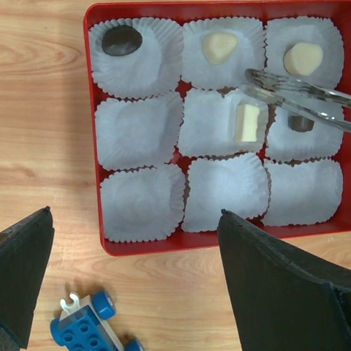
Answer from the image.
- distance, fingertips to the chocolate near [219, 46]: 215mm
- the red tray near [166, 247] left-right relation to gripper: Right
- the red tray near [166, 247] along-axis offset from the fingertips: 48mm
